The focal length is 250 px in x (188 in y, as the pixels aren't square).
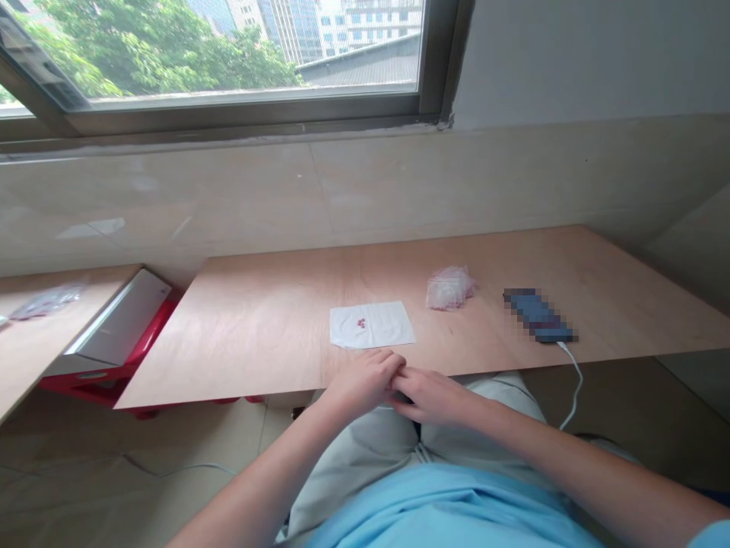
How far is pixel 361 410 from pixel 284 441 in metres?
0.101

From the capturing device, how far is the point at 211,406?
988 mm

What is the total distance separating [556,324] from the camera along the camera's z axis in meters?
0.489

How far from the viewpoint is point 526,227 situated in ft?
2.415

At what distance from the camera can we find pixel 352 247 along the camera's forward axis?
769 mm

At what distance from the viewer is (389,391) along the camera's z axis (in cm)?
36.8

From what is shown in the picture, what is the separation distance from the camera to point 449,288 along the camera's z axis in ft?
1.903

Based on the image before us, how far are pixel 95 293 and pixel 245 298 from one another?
0.545 metres

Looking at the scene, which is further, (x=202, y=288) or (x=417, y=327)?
(x=202, y=288)

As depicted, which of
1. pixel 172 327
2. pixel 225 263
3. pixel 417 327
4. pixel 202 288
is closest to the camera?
pixel 417 327

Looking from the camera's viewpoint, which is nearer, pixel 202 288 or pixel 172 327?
pixel 172 327

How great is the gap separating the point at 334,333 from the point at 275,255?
0.397 meters

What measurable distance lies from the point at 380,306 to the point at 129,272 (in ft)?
2.570

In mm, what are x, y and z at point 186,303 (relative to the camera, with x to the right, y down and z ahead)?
(-449, 100, 643)

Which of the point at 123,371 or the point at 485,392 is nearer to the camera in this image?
the point at 485,392

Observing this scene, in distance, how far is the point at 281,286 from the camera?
66.4cm

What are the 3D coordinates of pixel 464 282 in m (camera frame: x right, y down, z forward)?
(0.238, 0.027, 0.582)

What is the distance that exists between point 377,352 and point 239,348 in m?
0.314

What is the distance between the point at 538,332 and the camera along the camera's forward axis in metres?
0.479

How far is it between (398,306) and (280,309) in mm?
282

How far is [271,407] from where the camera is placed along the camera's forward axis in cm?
97.0

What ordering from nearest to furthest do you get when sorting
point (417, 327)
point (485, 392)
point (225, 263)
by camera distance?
point (485, 392)
point (417, 327)
point (225, 263)

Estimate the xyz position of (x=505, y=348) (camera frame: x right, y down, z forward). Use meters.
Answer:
(0.276, 0.192, 0.470)
